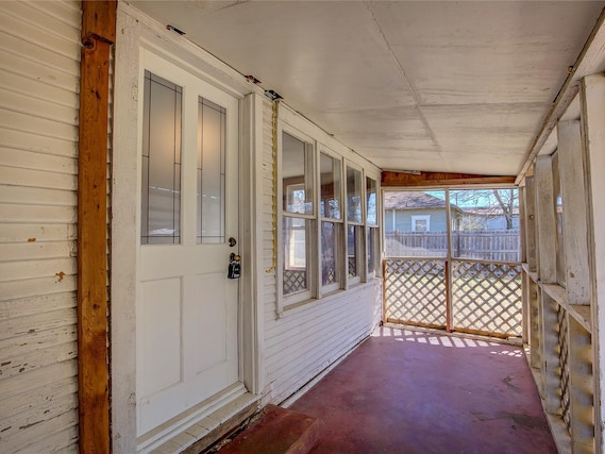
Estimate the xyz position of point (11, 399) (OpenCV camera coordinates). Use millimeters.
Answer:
(-886, 525, 1035)

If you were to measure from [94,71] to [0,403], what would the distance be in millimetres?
1114

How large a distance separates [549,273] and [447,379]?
4.00ft

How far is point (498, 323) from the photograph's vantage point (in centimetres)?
411

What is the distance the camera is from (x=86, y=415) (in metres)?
1.17

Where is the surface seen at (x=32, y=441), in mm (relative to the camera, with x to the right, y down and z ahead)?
(-853, 679, 1072)

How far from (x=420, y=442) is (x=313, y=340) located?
1070mm

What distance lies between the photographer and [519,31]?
1.27 m

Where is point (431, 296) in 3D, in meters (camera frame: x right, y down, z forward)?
(1.73, 0.93, 4.44)

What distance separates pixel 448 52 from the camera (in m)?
1.48

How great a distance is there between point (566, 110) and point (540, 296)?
160 centimetres

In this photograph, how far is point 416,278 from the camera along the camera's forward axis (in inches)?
180

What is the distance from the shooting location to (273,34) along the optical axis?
148 cm

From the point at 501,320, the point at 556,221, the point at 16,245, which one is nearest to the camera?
the point at 16,245

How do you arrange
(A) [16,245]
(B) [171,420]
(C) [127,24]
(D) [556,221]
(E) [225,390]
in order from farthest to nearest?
(D) [556,221] > (E) [225,390] > (B) [171,420] > (C) [127,24] > (A) [16,245]

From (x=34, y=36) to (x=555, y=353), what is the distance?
3291 millimetres

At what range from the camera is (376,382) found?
2825 millimetres

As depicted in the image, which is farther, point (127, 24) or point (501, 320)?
point (501, 320)

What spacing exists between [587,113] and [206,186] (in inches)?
70.3

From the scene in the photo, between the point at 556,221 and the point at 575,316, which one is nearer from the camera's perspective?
the point at 575,316

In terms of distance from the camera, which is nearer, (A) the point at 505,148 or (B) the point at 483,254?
(A) the point at 505,148

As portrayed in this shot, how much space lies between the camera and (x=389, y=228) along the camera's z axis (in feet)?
15.5

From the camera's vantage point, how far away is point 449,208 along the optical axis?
14.3ft
